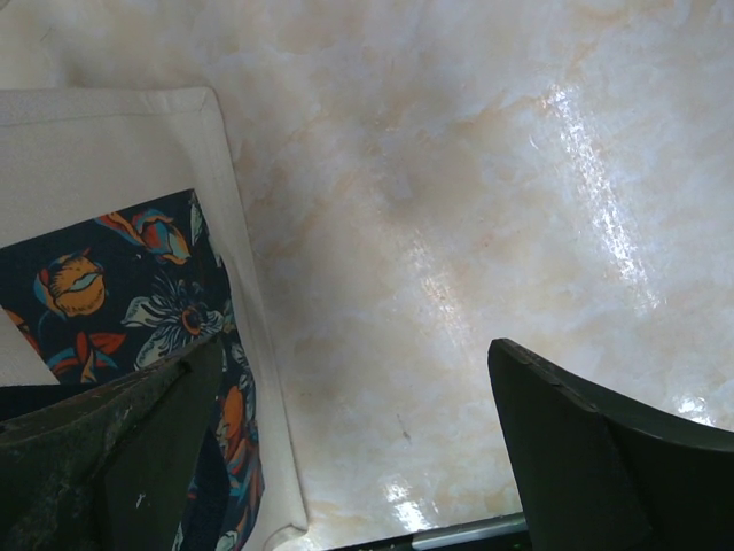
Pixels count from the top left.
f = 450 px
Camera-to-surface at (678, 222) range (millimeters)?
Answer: 234 mm.
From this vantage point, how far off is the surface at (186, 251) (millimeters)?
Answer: 245 mm.
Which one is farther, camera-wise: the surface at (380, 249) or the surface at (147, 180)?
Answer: The surface at (380, 249).
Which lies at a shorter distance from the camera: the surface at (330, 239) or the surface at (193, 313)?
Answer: The surface at (193, 313).
